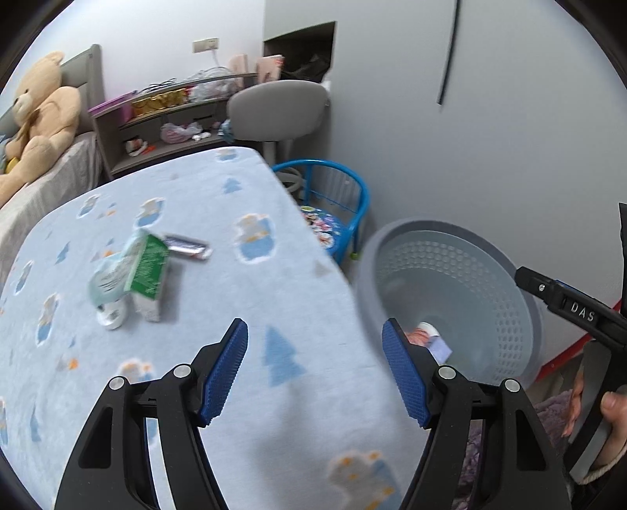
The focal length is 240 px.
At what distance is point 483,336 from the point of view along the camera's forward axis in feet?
1.005

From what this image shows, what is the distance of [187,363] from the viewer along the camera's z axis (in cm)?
17.9

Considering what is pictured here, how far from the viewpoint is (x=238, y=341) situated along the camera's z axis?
0.104 metres

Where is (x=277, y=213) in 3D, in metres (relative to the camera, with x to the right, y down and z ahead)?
(-0.052, -0.075, 0.327)

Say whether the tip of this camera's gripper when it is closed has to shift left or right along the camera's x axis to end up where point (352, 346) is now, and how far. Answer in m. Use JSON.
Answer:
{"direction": "right", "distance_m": 0.034}

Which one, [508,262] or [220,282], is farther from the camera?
[508,262]

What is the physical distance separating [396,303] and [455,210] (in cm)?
25.6

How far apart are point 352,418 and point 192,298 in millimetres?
189

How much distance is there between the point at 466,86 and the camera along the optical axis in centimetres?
30.2

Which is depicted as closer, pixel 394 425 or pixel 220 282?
pixel 394 425

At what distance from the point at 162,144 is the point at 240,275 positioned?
1166 mm

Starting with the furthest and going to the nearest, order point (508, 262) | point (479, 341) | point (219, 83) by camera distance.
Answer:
1. point (219, 83)
2. point (479, 341)
3. point (508, 262)

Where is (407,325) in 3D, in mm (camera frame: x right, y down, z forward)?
(184, 115, 446)

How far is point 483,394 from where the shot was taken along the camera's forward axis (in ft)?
0.206

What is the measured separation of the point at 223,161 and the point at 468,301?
0.537 meters

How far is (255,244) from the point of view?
0.282 m

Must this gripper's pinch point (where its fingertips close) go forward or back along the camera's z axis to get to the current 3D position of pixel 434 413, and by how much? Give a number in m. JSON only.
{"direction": "back", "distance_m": 0.072}

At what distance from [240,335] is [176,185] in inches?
15.53

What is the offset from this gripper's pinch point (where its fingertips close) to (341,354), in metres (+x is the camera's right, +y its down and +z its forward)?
(0.024, 0.041, 0.069)

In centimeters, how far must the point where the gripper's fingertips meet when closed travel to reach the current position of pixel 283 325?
9.1

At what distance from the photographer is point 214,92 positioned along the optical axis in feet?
3.394

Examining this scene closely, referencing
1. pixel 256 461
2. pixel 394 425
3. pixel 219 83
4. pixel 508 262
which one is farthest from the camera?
pixel 219 83

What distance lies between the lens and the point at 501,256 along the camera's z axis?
27.8 cm

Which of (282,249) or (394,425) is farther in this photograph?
(282,249)

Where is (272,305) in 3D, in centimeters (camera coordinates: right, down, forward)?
(-4.1, 3.6, 22.8)

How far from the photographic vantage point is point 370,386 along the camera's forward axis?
181 mm

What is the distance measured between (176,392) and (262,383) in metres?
0.128
